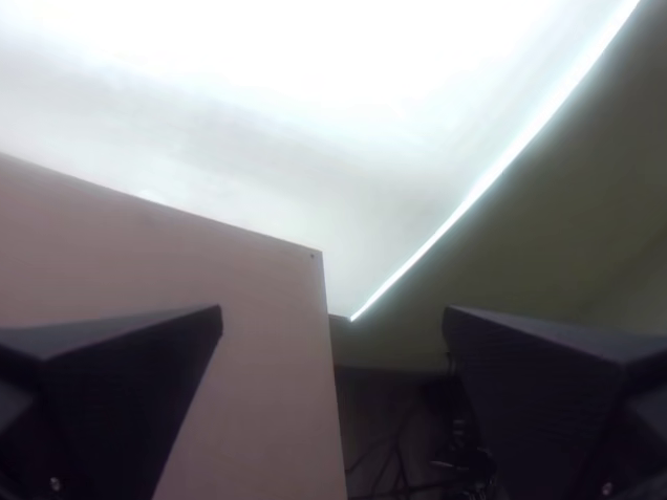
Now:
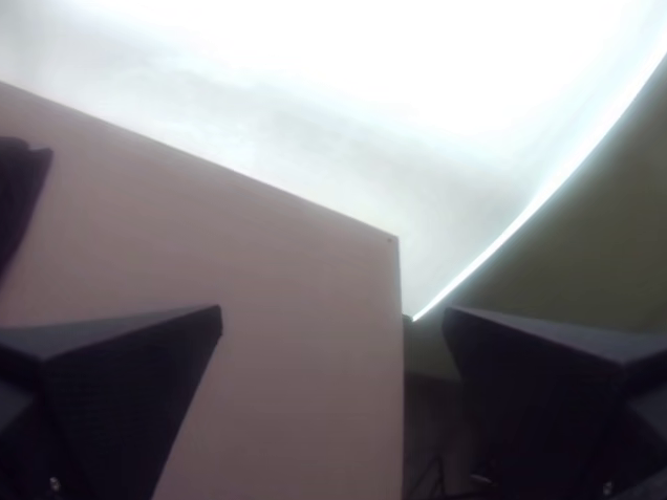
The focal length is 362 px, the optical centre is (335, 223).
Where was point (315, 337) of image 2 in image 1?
[242, 374]
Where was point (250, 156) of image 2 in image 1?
[163, 175]
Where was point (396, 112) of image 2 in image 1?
[313, 119]
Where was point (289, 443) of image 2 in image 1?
[231, 488]
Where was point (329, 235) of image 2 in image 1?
[249, 259]
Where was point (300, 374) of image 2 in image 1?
[231, 416]
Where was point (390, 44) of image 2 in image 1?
[303, 47]
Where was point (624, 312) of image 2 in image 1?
[569, 295]
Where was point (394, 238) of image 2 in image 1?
[317, 253]
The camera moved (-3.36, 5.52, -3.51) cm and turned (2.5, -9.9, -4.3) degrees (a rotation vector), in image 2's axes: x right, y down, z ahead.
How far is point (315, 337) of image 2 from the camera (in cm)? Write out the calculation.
Match in image 1: (242, 374)
Lens distortion: too large to triangulate
Depth by eye ≈ 47.1 cm
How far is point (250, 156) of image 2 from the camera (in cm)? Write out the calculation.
Match in image 1: (163, 175)
Lens distortion: too large to triangulate
Depth by eye ≈ 73.0 cm
